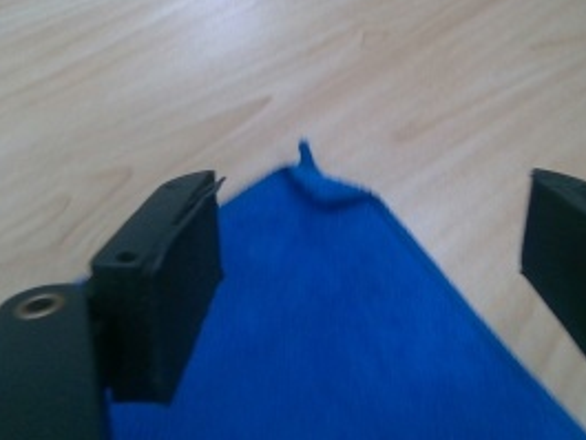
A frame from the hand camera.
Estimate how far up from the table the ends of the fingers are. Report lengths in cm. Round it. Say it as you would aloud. Eight centimetres.
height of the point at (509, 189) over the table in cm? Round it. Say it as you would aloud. Zero centimetres.
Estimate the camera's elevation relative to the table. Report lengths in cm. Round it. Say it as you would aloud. Eighteen centimetres.
